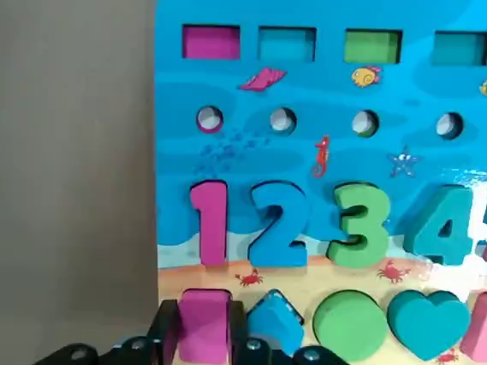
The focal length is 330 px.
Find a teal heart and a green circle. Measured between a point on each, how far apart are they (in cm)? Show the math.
Teal heart: at (426, 319), depth ≈ 15.6 cm
Green circle: at (347, 320), depth ≈ 15.7 cm
Difference across the image ≈ 3.7 cm
Depth difference = 15.7 - 15.6 = 0.1 cm
Straight-line distance = √(difference across the image² + depth difference²) = √(3.7² + 0.1²) = 3.7 cm
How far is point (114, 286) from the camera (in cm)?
16.3
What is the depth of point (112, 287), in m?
0.163
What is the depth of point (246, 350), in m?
0.105
